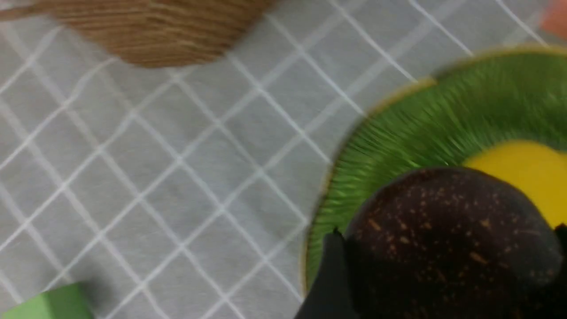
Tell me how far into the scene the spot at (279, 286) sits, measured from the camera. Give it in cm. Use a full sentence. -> The spot at (279, 286) is at a depth of 27.8 cm.
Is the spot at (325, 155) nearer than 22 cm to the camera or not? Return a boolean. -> false
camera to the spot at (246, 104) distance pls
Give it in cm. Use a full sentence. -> The spot at (246, 104) is at a depth of 29.7 cm.
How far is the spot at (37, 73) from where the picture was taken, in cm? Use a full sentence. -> Looking through the camera, the spot at (37, 73) is about 33.0 cm away.
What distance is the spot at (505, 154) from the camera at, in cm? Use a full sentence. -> From the viewpoint of this photo, the spot at (505, 154) is 26.4 cm away.
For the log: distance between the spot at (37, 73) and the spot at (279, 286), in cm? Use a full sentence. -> The straight-line distance between the spot at (37, 73) and the spot at (279, 286) is 26.0 cm.
